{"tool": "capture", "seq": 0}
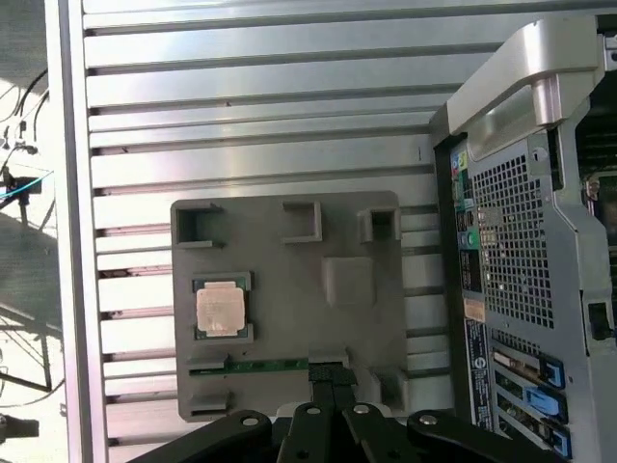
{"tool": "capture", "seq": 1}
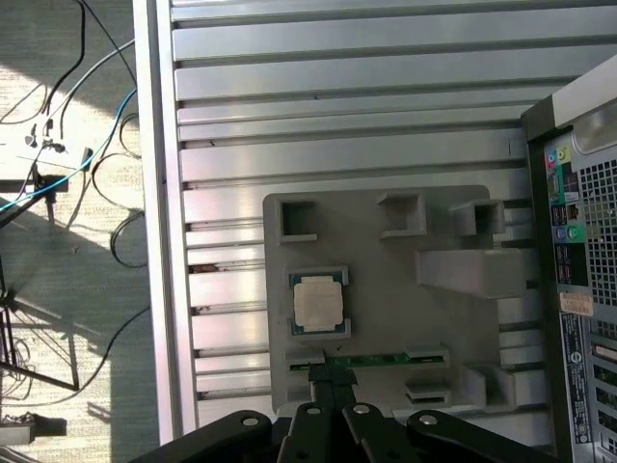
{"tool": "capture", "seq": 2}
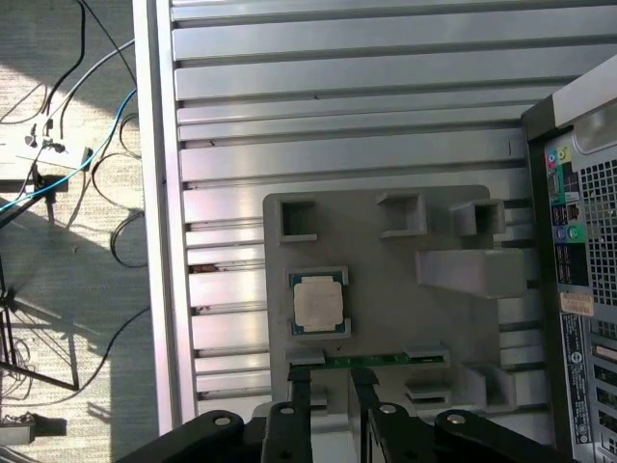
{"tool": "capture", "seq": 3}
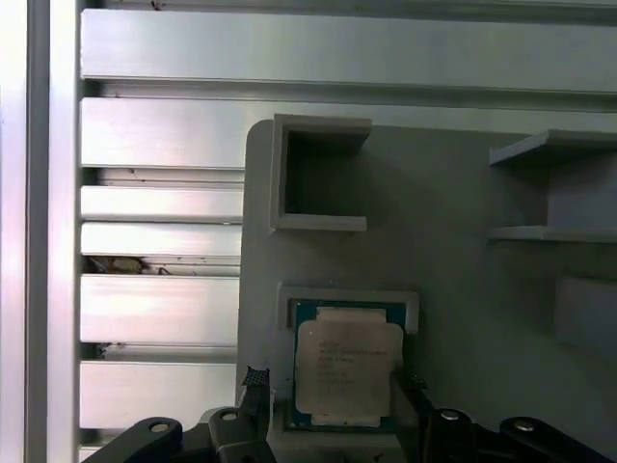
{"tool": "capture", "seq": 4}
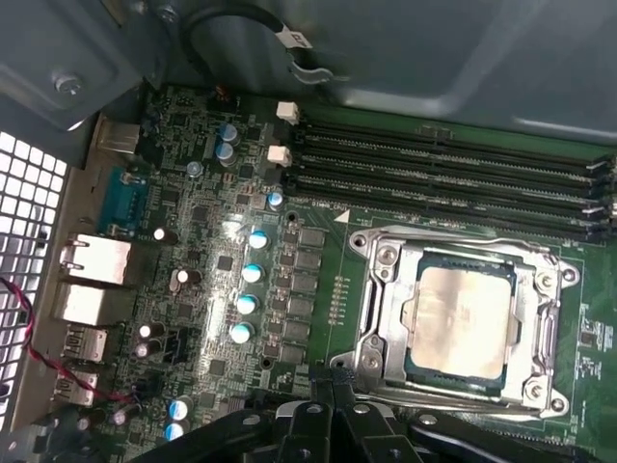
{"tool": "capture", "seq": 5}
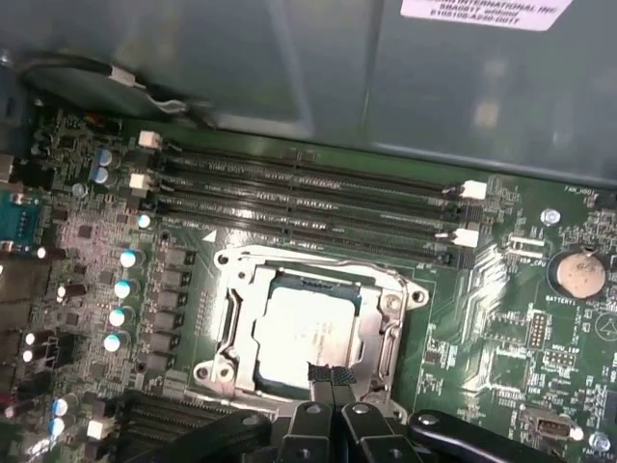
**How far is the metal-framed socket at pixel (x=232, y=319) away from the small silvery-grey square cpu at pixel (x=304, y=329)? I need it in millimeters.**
35mm

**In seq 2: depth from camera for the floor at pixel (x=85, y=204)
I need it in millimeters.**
1187mm

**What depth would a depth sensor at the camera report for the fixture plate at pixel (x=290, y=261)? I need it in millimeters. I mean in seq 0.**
362mm

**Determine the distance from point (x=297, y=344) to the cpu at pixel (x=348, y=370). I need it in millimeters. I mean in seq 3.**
23mm

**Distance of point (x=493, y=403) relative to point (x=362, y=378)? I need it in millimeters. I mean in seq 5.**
62mm

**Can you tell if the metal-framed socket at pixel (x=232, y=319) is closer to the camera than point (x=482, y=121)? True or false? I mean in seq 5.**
false

